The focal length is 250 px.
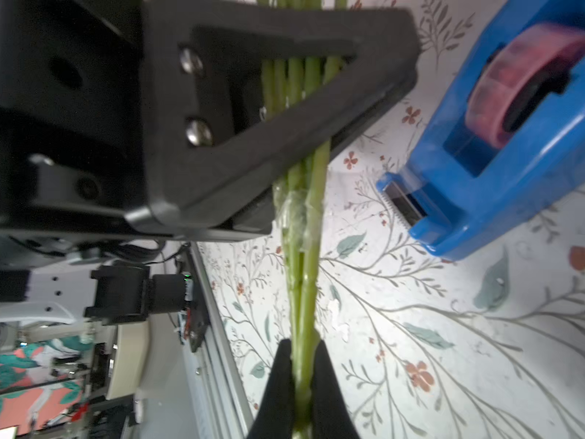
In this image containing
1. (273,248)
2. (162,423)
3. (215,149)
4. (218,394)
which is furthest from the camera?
(162,423)

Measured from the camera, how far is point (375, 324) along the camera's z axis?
0.552 feet

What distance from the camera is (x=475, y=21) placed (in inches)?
5.52

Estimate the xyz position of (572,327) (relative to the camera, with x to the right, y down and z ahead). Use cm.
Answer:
(11.6, 4.2, 9.7)

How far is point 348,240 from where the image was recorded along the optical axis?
0.196m

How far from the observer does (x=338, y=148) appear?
85 mm

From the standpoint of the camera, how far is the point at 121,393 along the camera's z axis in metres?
0.685

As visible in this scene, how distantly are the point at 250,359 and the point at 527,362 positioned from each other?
0.255m

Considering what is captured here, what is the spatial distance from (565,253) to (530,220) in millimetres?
18

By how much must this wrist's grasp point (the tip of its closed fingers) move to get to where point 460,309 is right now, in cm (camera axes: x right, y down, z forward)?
(8.6, -0.4, 3.4)

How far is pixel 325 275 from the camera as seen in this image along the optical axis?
0.697 ft

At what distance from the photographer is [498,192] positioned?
94 millimetres

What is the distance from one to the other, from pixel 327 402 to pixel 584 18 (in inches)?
5.67

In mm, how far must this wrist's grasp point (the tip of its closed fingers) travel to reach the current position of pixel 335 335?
109

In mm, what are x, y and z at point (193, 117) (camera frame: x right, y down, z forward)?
(-26, -25, 65)

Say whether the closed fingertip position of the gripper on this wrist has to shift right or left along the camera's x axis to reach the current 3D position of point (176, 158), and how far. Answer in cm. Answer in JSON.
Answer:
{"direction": "left", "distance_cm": 3.4}

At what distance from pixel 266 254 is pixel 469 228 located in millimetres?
216

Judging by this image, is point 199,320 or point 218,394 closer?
point 218,394

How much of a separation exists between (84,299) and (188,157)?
1.269ft

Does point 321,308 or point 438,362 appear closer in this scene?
point 438,362

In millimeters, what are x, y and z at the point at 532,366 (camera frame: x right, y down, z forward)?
(107, 61, 106)

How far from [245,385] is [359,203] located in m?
0.240

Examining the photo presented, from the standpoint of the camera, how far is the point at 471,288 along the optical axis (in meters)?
0.127

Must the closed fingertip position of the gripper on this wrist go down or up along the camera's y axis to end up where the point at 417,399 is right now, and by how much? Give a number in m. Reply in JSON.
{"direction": "down", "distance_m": 0.049}

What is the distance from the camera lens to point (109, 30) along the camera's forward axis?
6.2cm

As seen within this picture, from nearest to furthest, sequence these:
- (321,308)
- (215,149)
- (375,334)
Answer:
(215,149)
(375,334)
(321,308)

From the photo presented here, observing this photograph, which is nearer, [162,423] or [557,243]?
[557,243]
